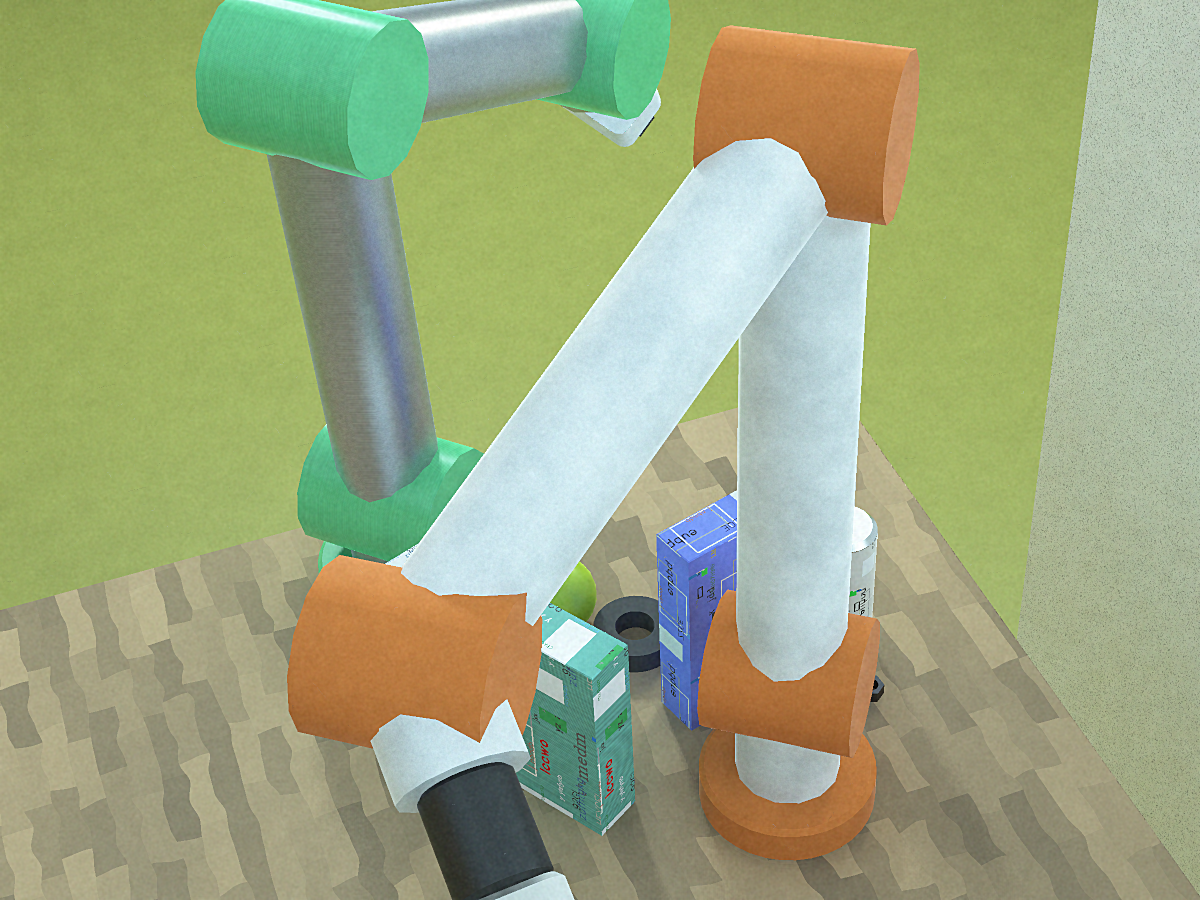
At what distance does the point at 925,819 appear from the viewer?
5.225ft

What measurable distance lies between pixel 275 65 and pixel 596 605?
570mm

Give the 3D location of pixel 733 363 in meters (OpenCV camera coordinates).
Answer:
(0.205, -0.133, 3.295)

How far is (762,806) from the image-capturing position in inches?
61.56

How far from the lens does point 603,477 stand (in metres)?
1.159

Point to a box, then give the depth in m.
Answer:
(580, 723), 1.521 m

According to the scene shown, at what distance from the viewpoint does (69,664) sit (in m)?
1.746

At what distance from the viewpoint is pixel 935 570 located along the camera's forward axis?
1.786 m

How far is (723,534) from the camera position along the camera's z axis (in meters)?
1.563

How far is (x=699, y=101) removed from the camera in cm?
119.9

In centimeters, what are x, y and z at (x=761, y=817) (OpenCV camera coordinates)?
(11.7, 26.7, 155.6)

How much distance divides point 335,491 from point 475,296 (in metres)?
1.776

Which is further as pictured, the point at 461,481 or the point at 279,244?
the point at 279,244

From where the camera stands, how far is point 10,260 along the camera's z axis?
3575 mm

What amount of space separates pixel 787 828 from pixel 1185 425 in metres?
0.573

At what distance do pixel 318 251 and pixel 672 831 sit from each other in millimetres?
500

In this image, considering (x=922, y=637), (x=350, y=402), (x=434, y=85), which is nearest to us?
(x=434, y=85)

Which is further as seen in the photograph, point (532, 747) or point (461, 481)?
point (461, 481)
